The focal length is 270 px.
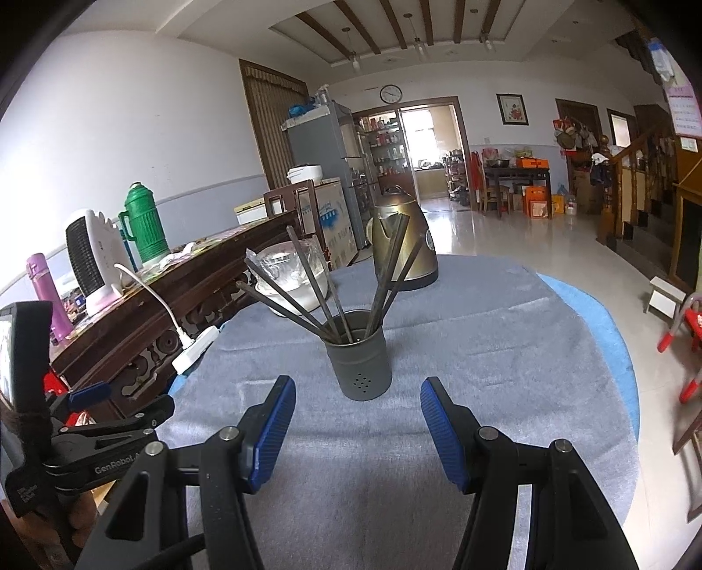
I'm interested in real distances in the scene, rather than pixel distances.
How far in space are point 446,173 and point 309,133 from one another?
2.71m

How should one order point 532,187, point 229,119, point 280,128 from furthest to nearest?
point 532,187
point 280,128
point 229,119

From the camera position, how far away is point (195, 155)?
1.57 m

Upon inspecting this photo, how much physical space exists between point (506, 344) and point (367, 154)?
408.5cm

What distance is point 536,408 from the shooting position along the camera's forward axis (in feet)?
0.86

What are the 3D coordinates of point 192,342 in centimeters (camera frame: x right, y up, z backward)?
(-36.3, -7.1, -53.2)

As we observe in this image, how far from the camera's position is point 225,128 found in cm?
181.8

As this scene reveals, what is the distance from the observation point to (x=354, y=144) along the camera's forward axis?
3074 mm

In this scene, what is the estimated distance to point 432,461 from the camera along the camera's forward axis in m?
0.25

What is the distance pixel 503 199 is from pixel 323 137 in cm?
285.4

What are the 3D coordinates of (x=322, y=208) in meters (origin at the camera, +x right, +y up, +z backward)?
(-0.260, 0.859, -2.161)

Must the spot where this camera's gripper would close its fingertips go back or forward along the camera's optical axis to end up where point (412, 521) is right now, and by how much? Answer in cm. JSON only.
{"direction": "forward", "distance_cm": 6.7}

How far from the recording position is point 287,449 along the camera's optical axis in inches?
12.13

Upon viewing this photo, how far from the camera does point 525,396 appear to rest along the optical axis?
28.7 centimetres

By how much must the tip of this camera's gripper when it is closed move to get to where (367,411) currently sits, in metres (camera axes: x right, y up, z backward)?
(0.018, -0.097, -0.213)

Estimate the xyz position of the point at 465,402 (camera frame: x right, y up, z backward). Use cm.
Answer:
(14.3, -11.7, -31.3)

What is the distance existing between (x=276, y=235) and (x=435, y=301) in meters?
0.64

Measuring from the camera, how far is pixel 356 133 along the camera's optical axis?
325.9 cm

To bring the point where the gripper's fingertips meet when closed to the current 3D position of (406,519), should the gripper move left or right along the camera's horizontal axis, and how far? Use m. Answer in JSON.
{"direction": "right", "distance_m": 0.050}

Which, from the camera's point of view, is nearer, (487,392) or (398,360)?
(487,392)

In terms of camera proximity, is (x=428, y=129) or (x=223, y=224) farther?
(x=428, y=129)

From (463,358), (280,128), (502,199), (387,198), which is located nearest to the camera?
(463,358)

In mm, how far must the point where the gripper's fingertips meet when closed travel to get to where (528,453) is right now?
85

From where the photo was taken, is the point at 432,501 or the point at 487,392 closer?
the point at 432,501

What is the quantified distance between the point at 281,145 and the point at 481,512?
3.37 meters

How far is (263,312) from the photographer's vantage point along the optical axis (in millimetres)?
696

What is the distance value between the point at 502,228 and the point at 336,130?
7.492 ft
